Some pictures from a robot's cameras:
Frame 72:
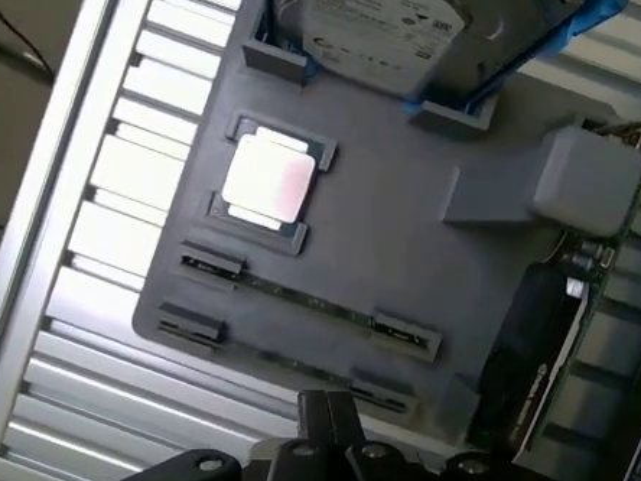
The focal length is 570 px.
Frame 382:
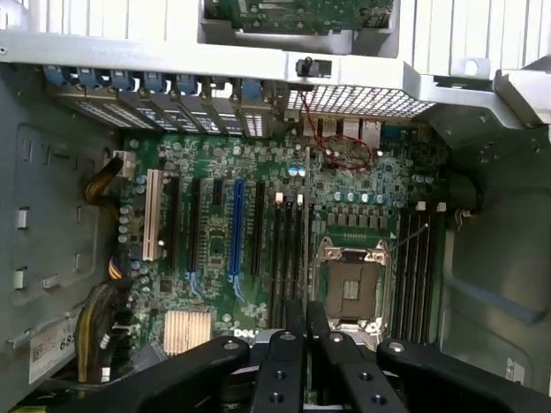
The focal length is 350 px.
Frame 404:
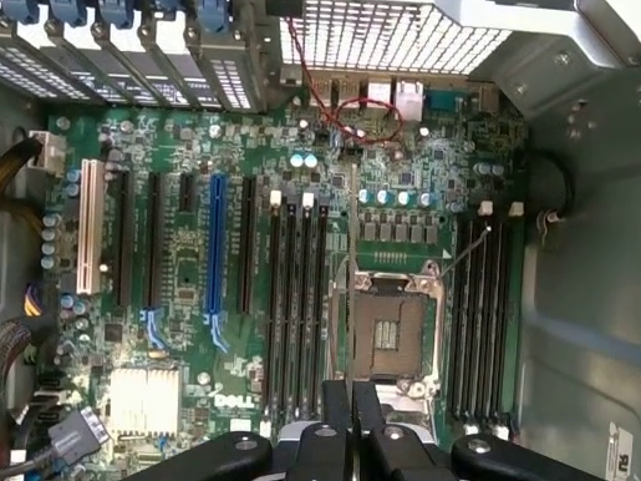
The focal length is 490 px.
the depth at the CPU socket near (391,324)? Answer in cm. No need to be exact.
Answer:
Around 33 centimetres
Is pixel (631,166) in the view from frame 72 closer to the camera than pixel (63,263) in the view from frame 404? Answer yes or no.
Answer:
Yes
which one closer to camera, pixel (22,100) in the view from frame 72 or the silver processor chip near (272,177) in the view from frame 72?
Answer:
The silver processor chip near (272,177) in the view from frame 72
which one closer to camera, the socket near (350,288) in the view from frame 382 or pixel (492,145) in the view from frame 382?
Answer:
Pixel (492,145) in the view from frame 382
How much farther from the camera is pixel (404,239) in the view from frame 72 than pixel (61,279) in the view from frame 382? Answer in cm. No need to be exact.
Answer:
5 centimetres
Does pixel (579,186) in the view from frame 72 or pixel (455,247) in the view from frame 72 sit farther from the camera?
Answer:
Pixel (455,247) in the view from frame 72
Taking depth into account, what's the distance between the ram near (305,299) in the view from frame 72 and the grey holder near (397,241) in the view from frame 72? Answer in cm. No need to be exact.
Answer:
Around 6 centimetres
